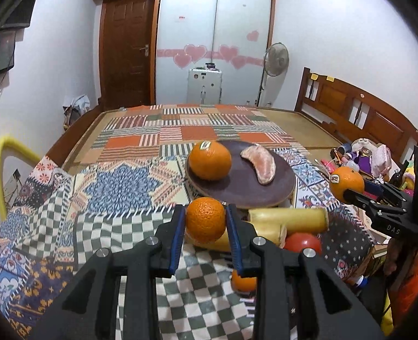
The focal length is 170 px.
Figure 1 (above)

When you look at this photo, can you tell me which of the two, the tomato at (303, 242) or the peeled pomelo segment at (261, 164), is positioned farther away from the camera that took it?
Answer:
peeled pomelo segment
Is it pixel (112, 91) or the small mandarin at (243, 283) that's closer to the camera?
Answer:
small mandarin at (243, 283)
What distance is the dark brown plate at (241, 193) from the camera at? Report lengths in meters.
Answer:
0.257
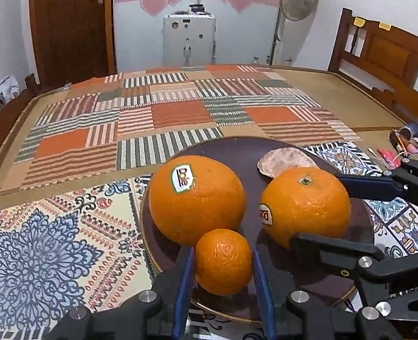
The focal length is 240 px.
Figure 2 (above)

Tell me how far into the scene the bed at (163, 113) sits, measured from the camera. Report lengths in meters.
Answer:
0.748
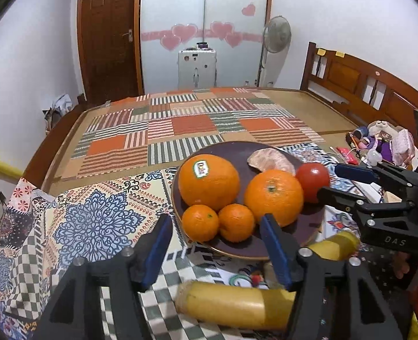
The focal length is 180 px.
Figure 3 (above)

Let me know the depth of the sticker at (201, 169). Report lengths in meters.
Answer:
0.171
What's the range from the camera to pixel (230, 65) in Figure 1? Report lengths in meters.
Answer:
1.861
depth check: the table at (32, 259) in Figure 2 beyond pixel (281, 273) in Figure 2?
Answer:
yes
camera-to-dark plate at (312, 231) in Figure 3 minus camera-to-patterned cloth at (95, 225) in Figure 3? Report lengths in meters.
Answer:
-0.032
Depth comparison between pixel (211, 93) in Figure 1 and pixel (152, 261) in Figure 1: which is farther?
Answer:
pixel (211, 93) in Figure 1
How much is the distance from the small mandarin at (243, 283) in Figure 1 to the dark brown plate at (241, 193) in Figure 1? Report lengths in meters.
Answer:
0.145
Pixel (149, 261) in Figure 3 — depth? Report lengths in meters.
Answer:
0.072
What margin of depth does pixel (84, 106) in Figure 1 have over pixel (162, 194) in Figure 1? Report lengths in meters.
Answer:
1.068
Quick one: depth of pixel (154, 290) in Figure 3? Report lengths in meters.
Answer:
0.140
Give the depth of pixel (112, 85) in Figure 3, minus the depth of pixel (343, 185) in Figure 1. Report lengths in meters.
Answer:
1.921
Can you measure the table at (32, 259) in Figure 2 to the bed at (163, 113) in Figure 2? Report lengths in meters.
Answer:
0.645
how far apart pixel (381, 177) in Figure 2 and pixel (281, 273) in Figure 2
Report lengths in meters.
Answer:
0.111
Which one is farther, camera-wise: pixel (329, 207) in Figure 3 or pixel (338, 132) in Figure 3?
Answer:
pixel (338, 132) in Figure 3
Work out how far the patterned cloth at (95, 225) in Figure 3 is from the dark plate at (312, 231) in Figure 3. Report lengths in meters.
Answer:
0.263
